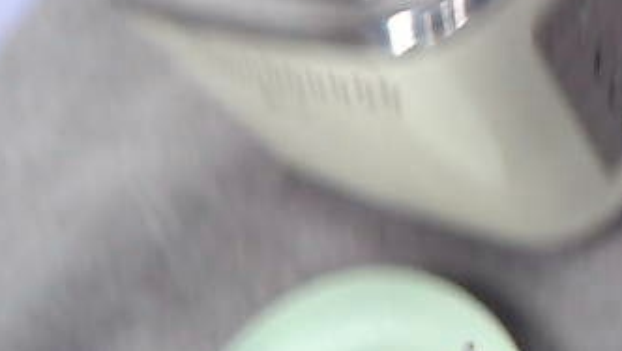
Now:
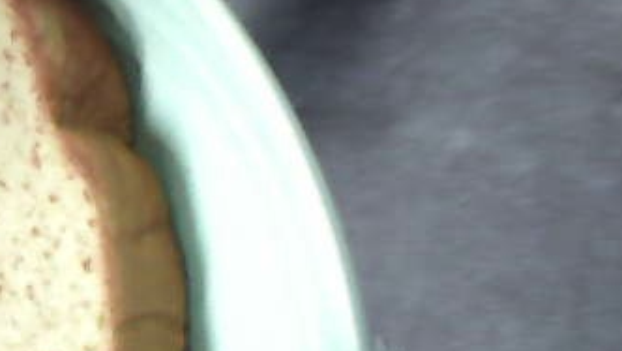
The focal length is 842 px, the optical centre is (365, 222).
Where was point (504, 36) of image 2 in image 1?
[621, 321]
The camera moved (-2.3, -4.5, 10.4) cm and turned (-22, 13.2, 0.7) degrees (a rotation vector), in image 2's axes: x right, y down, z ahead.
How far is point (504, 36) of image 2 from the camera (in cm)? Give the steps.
Match in image 1: (621, 321)
Lens distortion: small
With the camera's turn undone = (621, 321) rotated by (22, -13.2, -0.7) degrees = (421, -9)
Shift in x = 421 - 504 = -83 px
Pixels from centre = 421 - 365 = 56 px
Depth = (focal length × move right - pixels from centre × move ahead) / shift = (842 × (-2.3) - 56 × 10.4) / (-83) = (-1936.6 - 582.4) / (-83) = -2519 / (-83) = 30.3 cm
